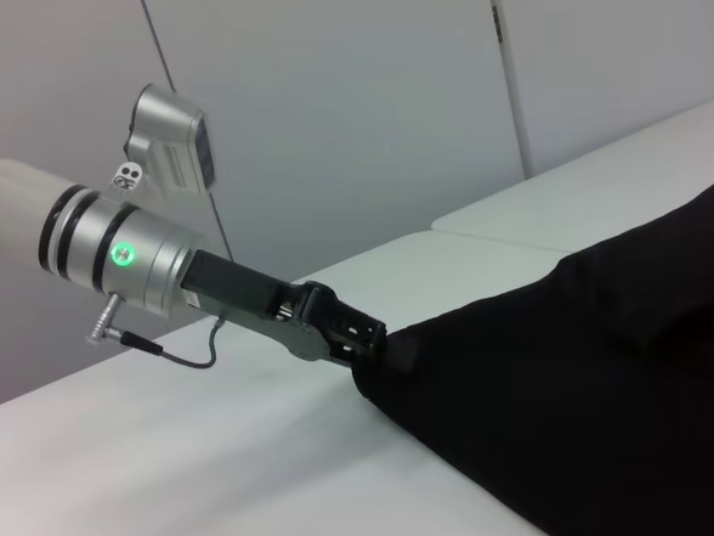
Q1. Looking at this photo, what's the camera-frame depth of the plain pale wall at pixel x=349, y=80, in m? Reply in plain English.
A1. 0.878 m.

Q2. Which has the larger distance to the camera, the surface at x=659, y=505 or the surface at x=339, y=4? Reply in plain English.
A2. It would be the surface at x=339, y=4.

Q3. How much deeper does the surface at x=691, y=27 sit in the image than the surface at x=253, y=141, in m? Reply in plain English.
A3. Estimated 0.158 m.

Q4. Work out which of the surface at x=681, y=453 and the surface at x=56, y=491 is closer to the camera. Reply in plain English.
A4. I'd say the surface at x=681, y=453.

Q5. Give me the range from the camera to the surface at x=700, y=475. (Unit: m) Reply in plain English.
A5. It's about 0.329 m away.

